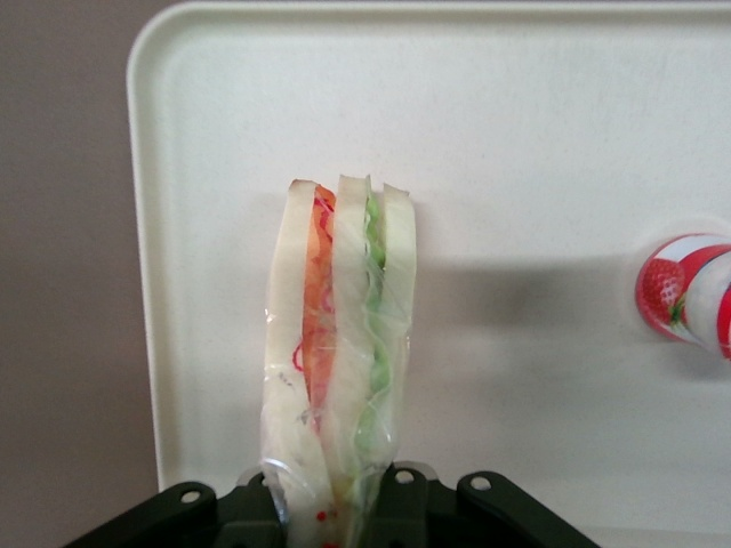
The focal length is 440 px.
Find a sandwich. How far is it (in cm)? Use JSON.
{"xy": [340, 355], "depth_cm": 12.5}
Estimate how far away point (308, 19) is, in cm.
19.0
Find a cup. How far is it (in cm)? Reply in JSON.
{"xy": [688, 291], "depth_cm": 17.0}
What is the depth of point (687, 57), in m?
0.186
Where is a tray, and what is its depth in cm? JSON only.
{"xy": [548, 137], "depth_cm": 19.5}
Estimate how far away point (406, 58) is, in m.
0.191
